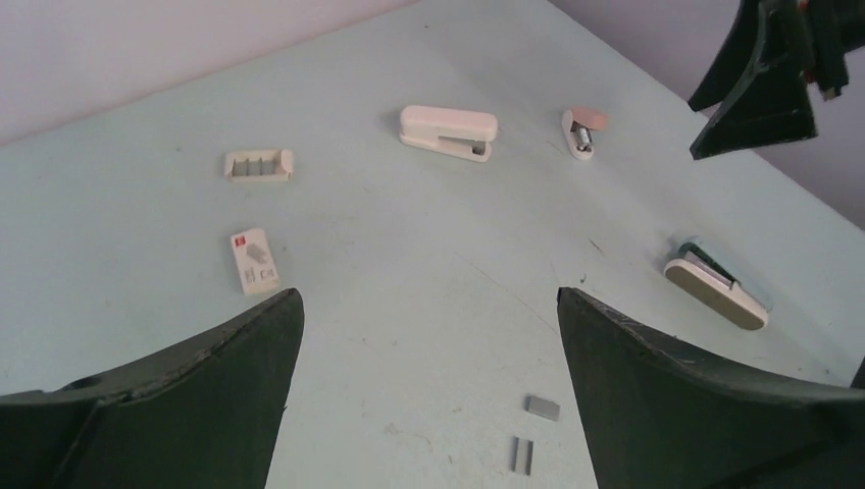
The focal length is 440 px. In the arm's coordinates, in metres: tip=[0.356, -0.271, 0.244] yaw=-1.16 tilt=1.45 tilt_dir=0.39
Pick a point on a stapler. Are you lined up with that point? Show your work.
Stapler: pixel (449, 131)
Going straight down, the gripper lands at: (386, 426)
Offset right in the picture ≈ 0.047 m
Offset up in the picture ≈ 0.289 m
Picture right, in the arm's axes = (cos(yaw), sin(yaw)) = (cos(-1.16), sin(-1.16)) = (0.399, -0.917)
Picture up, in the arm's axes = (-sin(yaw), cos(yaw)) = (0.917, 0.399)
Move = offset right × picture right + offset up × picture up = 0.047 × (0.399, -0.917) + 0.289 × (0.917, 0.399) = (0.284, 0.072) m
New position = tip + move = (0.356, -0.271) + (0.284, 0.072) = (0.640, -0.199) m
Distance to move = √(0.284² + 0.072²) = 0.293 m
Lined up (within 0.02 m)? 0.293 ≥ 0.02, so no
